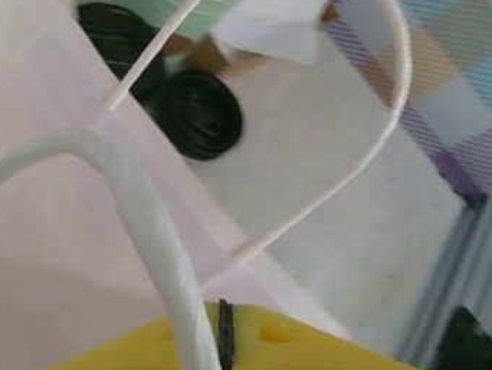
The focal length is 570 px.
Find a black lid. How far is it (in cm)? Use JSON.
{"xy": [197, 115], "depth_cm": 55.1}
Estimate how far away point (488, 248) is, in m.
0.758
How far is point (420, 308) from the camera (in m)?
0.640
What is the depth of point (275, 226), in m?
0.572
